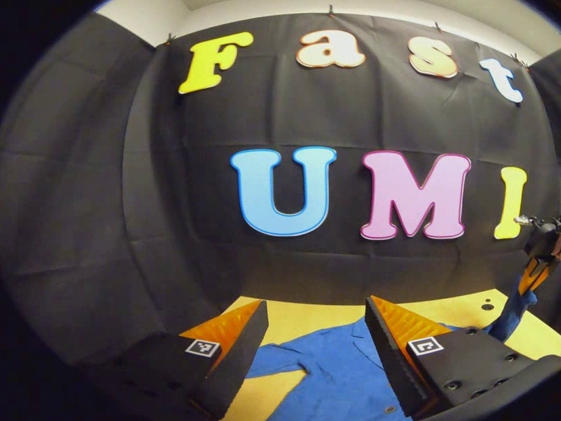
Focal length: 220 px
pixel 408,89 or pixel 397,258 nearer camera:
Pixel 408,89
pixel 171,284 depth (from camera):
77cm
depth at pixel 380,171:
56cm
